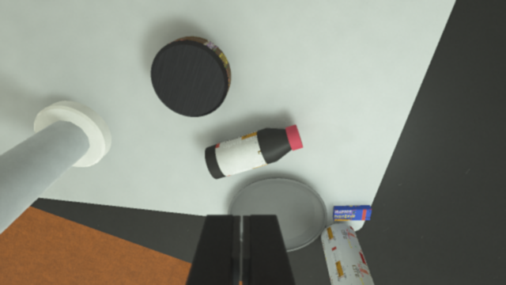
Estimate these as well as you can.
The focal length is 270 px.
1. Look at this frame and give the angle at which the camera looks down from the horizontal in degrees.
61 deg
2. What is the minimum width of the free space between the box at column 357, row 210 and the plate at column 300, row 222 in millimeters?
11 mm
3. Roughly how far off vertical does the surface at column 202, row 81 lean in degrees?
90 deg
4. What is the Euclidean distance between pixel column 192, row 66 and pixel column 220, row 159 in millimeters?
113 mm
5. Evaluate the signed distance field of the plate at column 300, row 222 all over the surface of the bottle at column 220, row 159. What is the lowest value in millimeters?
33 mm
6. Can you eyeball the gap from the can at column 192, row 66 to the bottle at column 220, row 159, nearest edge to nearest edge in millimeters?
45 mm
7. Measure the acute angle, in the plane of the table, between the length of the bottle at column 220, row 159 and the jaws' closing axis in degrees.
23 deg
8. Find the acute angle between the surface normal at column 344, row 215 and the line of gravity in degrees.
0 deg
